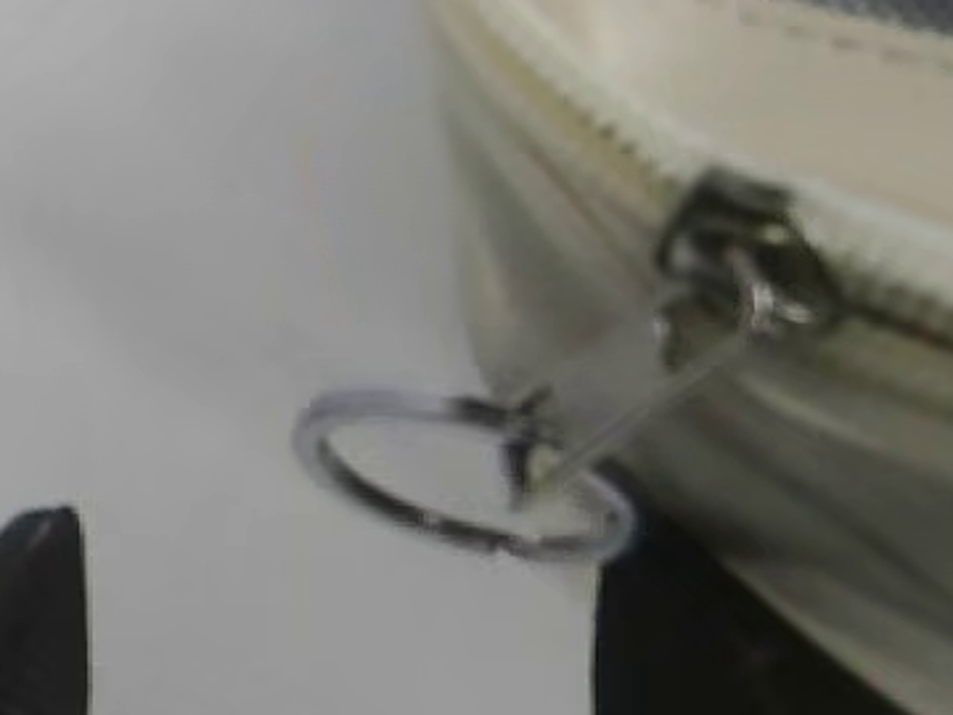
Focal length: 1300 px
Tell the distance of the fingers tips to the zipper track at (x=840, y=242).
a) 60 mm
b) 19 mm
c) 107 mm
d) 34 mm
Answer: a) 60 mm
